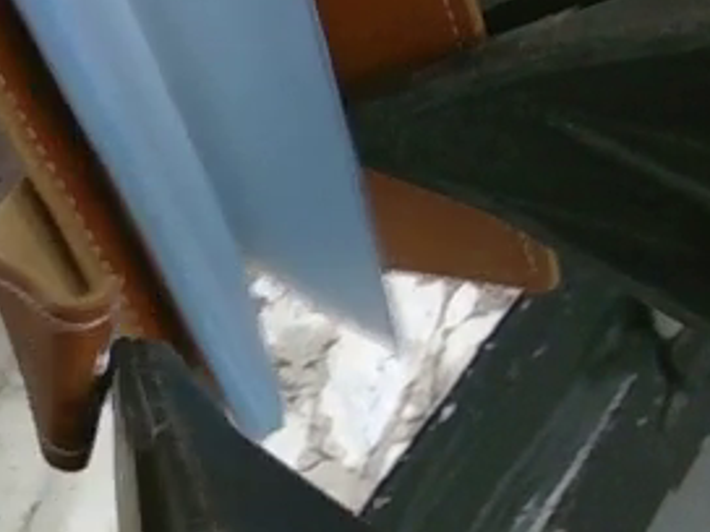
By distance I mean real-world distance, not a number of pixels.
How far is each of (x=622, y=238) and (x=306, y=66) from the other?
59 millimetres

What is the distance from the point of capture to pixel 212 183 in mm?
170

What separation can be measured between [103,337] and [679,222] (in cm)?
8.9

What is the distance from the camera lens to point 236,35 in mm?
160

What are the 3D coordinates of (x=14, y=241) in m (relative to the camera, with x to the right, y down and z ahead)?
(-0.050, -0.004, 0.160)

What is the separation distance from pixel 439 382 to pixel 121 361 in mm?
197

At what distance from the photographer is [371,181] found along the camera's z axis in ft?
0.678

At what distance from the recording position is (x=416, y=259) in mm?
218

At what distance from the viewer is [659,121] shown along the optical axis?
0.176 m

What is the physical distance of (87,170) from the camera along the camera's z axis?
0.162 m

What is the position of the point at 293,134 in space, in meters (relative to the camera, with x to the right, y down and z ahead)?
(-0.010, -0.020, 0.170)

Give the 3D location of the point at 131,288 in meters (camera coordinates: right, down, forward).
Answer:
(-0.034, 0.003, 0.170)

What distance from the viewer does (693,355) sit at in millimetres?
451

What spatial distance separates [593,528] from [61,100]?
298mm

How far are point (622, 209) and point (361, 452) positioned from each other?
137 mm

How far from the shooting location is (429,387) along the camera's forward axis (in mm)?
329

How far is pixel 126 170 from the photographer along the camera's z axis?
15.7 cm
